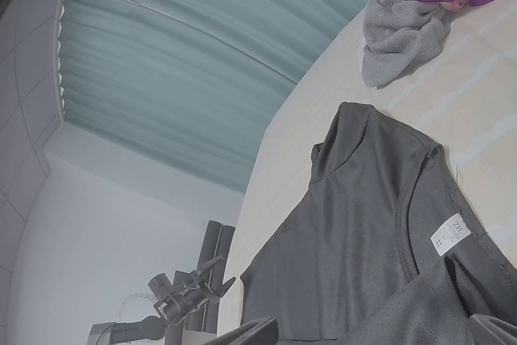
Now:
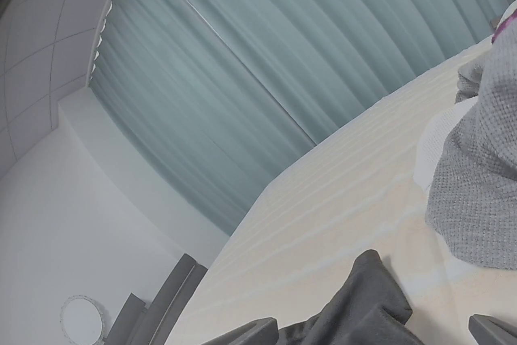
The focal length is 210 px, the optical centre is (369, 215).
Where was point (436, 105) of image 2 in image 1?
hidden
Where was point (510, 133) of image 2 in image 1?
[375, 38]
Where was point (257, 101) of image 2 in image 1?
[234, 63]
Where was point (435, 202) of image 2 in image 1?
[364, 73]
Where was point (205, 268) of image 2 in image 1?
[231, 227]
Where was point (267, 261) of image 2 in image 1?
[293, 154]
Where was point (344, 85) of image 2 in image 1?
[308, 25]
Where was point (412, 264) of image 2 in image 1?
[362, 100]
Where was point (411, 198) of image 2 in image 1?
[362, 80]
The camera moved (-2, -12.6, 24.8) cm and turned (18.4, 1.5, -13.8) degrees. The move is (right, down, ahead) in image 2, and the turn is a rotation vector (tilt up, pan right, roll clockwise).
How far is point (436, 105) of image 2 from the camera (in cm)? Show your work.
Same point in image 1: hidden, so can't triangulate
Estimated depth ≈ 39.4 cm
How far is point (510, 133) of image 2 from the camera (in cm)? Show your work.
Same point in image 1: (375, 38)
Lens distortion: too large to triangulate
Estimated depth ≈ 9.5 cm
